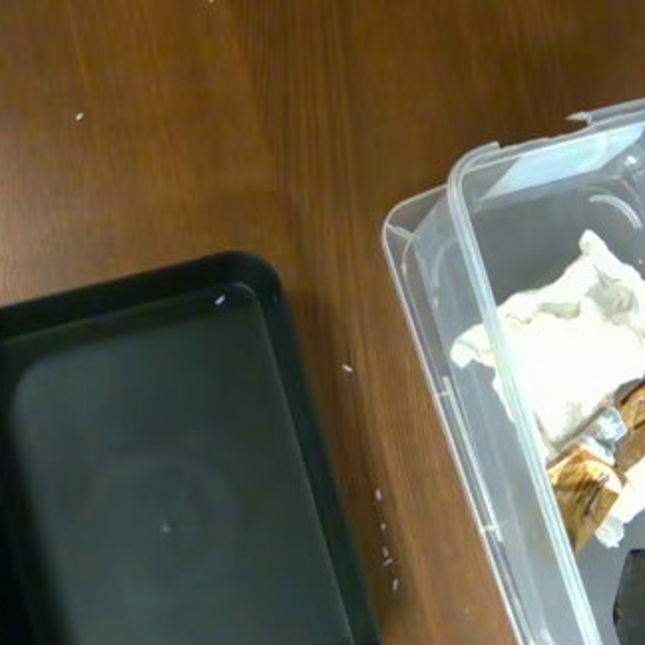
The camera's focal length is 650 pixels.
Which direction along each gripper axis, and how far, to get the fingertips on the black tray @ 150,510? left by 90 mm / down by 164 mm / forward by 218 mm
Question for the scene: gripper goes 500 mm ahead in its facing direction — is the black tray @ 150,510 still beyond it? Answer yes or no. no
